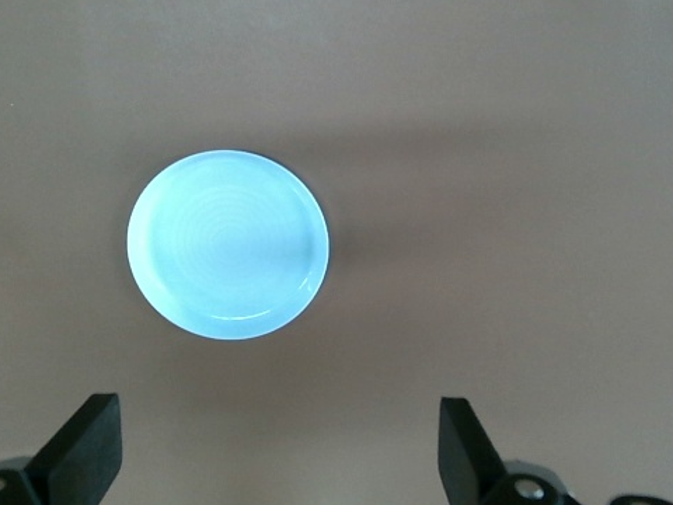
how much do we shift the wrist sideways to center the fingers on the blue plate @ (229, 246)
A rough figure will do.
left 7 centimetres
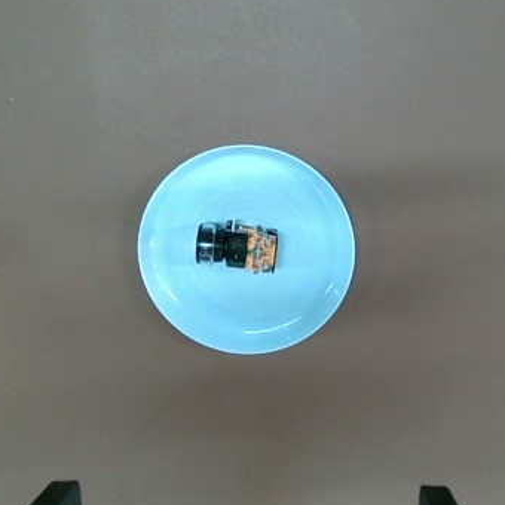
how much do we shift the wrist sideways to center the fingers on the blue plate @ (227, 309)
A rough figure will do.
left 4 centimetres
